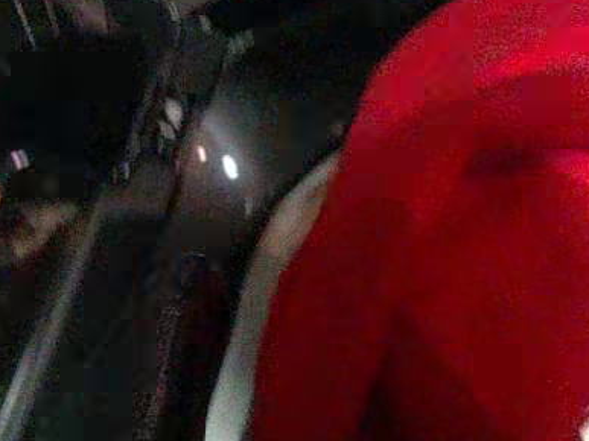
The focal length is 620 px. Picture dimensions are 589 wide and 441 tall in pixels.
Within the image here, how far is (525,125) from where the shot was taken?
6.9 cm

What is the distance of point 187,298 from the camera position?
0.247 feet

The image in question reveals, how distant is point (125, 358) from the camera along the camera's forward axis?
0.228ft

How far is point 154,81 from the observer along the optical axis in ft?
1.22

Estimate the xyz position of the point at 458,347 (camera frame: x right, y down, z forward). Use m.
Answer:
(0.017, 0.013, 0.065)

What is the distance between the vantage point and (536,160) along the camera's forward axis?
7.0 cm

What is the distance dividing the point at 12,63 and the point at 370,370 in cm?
31.1

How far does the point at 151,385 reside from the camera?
0.07 metres

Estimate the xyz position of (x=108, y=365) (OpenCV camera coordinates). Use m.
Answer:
(-0.022, 0.017, 0.072)

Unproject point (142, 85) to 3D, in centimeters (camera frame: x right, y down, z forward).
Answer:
(-9.1, -8.0, 36.2)

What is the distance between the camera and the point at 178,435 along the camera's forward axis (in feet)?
0.21

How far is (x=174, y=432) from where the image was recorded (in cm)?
6.3

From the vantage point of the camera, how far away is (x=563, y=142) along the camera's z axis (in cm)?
6.9
